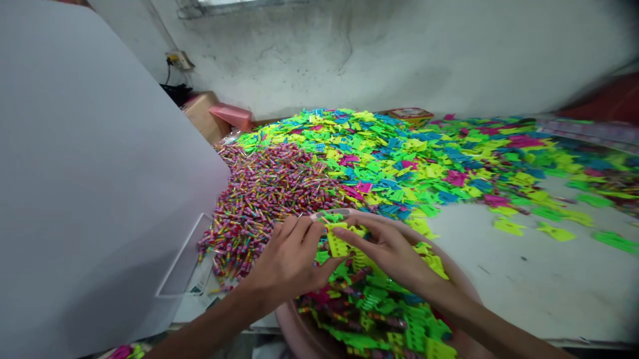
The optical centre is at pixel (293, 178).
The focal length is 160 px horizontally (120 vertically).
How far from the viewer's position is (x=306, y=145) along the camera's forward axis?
626 millimetres

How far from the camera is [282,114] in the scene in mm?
1043

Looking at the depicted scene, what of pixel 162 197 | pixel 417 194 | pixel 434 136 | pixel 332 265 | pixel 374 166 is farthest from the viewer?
pixel 434 136

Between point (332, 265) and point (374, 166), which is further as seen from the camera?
point (374, 166)

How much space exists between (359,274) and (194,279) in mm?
431

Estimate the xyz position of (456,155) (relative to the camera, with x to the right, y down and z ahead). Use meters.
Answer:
(0.646, -0.120, 0.622)

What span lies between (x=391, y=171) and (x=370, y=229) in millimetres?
510

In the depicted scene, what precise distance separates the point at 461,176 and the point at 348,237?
64.7 cm

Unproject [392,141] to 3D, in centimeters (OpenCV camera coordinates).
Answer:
(40.8, -20.3, 64.6)

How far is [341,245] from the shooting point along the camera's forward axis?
21.5cm

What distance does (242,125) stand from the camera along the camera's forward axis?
37.06 inches

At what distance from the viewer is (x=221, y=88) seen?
91.0 centimetres

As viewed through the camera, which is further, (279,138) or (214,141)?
(214,141)

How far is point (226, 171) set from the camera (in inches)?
25.79

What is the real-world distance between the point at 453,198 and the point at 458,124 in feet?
2.898

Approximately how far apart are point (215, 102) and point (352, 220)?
1110mm

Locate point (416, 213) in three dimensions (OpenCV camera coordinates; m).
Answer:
(0.400, 0.153, 0.509)

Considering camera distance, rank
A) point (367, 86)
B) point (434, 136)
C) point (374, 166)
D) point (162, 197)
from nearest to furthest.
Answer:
point (162, 197), point (374, 166), point (434, 136), point (367, 86)

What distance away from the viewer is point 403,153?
24.83 inches

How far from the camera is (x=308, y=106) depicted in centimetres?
99.8

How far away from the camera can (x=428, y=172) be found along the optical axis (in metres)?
0.589

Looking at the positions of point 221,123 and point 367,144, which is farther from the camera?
point 221,123

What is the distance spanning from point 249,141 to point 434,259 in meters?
0.838
